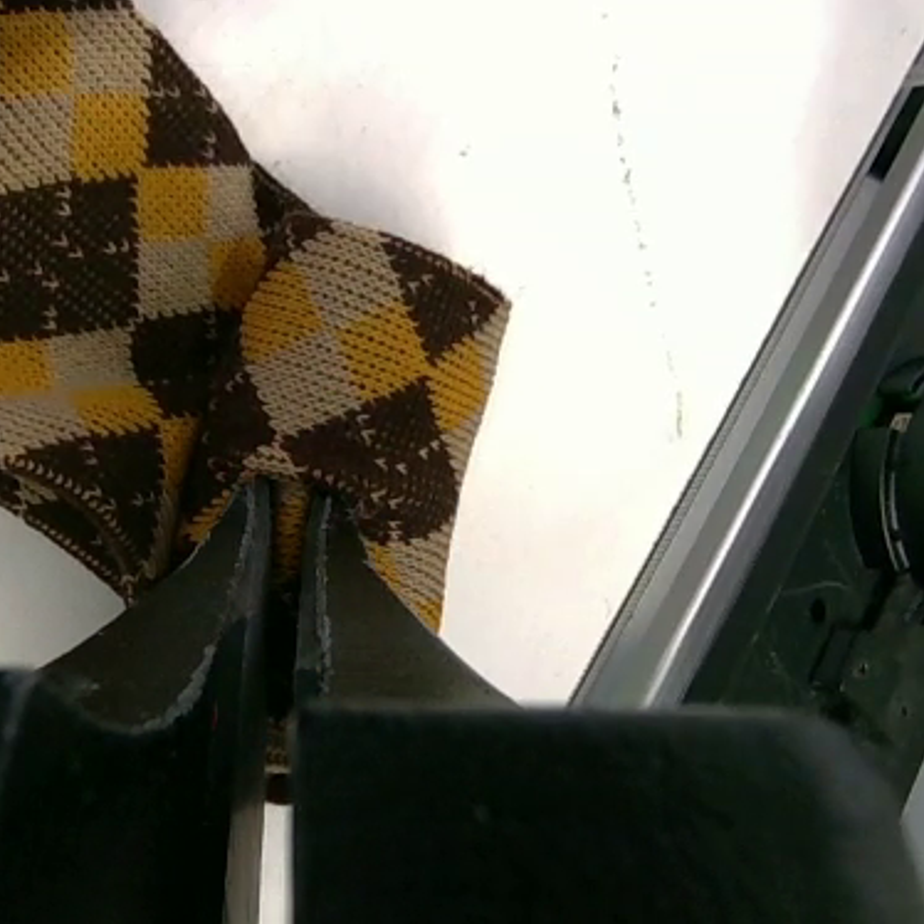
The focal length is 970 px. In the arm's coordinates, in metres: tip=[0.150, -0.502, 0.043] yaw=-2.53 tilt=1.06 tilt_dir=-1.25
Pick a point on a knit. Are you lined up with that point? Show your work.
Knit: pixel (8, 248)
Going straight down, the gripper lands at: (229, 508)
Error right in the picture ≈ -0.043 m
Error up in the picture ≈ 0.040 m
Picture right, in the arm's axes = (cos(yaw), sin(yaw)) = (cos(-2.53), sin(-2.53)) = (-0.819, -0.574)
Picture up, in the arm's axes = (-sin(yaw), cos(yaw)) = (0.574, -0.819)
Move = error right × picture right + error up × picture up = -0.043 × (-0.819, -0.574) + 0.040 × (0.574, -0.819) = (0.058, -0.008) m
New position = tip + move = (0.150, -0.502) + (0.058, -0.008) = (0.208, -0.510) m
Distance to move = √(0.058² + (-0.008)²) = 0.059 m
Lined up (within 0.02 m)? 0.059 ≥ 0.02, so no
